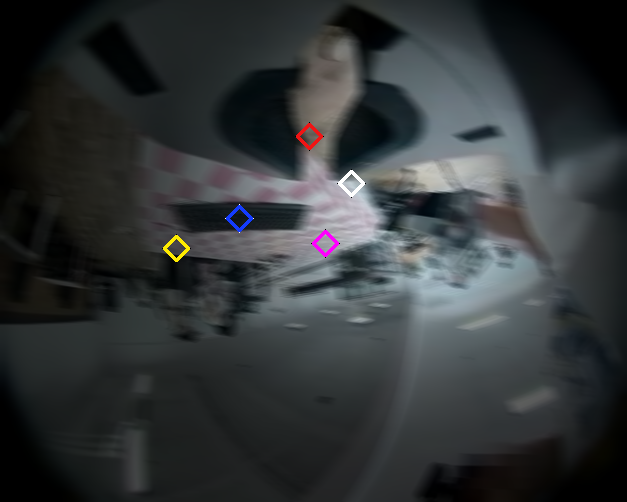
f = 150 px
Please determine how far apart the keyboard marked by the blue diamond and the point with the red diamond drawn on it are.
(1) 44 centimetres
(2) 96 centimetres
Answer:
2
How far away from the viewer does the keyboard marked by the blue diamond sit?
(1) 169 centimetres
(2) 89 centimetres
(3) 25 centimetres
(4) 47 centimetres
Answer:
4
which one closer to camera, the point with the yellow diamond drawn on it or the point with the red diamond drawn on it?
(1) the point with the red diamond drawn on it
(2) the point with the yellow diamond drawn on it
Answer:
2
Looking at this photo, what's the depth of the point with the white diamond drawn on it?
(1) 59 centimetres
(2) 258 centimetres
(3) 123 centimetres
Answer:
3
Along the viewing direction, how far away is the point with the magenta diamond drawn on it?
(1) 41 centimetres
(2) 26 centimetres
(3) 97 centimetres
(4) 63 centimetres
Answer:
3
